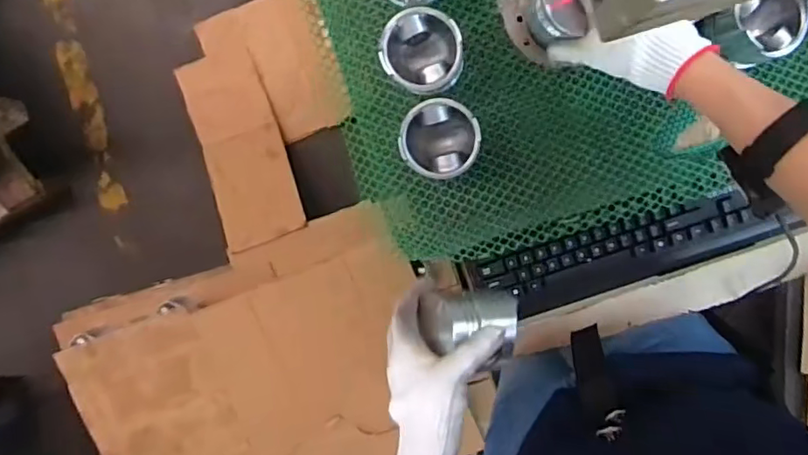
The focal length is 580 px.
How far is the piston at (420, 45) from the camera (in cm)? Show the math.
Edge pixels: (420, 6), (420, 95)
Real size ≈ 8.7 cm
Size in the image = 95 − 6 = 89 px
Depth = focal length × real size ÷ size in the image = 580 × 8.7 ÷ 89 = 56.7 cm
